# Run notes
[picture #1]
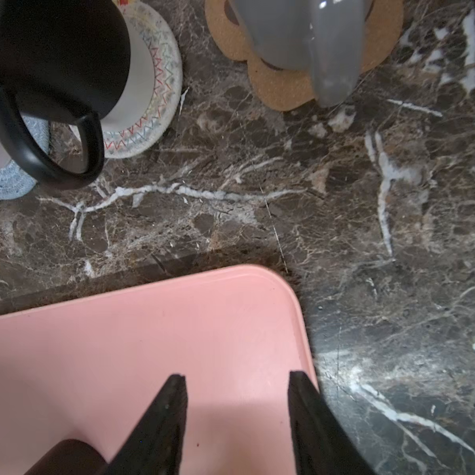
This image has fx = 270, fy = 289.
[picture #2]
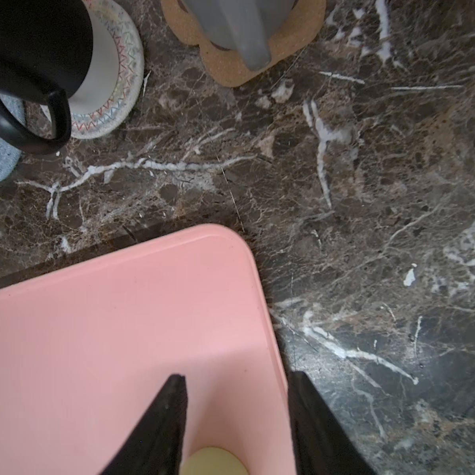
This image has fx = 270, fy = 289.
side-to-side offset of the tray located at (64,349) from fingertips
It's 6.3 inches left.
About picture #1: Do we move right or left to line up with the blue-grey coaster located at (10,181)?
Left, I think.
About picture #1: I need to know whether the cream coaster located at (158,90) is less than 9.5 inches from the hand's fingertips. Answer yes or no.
yes
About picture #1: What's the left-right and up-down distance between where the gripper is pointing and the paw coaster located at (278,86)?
Move 1.1 inches right and 3.6 inches up.
